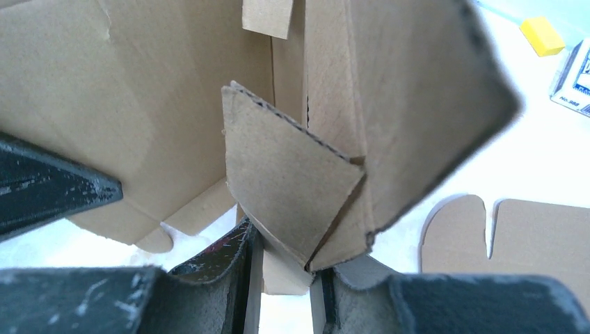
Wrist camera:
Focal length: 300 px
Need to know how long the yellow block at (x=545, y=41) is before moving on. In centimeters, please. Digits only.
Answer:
5.3
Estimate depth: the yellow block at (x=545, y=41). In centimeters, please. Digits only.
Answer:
34.7
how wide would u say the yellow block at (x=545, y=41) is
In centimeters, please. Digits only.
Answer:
3.0
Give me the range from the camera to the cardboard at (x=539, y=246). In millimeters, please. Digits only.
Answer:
264
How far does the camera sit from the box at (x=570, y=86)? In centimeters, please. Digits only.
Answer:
31.4
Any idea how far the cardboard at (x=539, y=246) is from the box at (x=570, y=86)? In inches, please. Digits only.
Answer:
7.1
